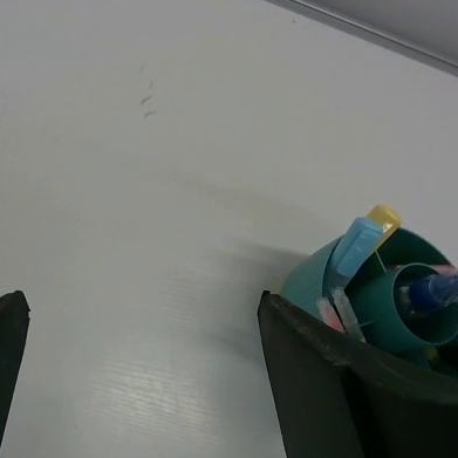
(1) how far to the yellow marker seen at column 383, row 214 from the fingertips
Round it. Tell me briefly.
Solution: It measures 27 cm.
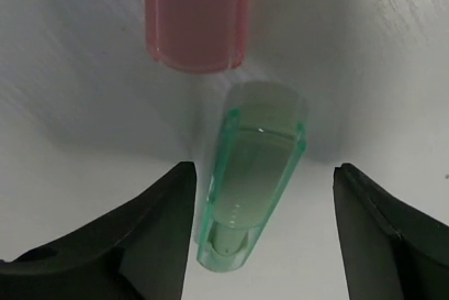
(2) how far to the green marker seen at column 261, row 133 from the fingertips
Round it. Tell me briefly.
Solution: It measures 2 cm.
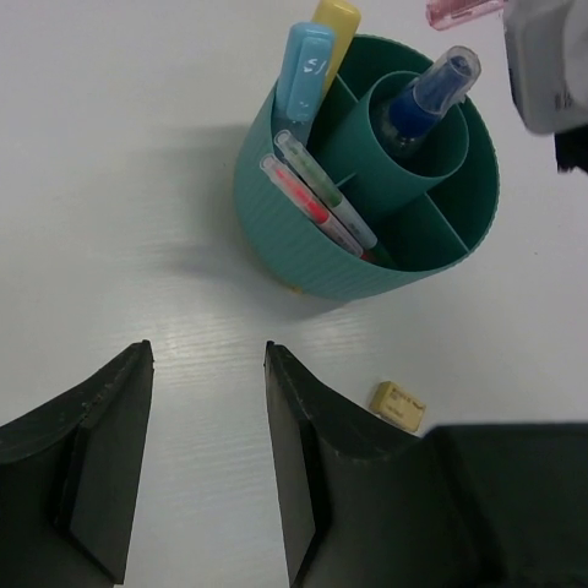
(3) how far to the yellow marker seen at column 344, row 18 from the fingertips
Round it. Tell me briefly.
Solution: It measures 19 cm.
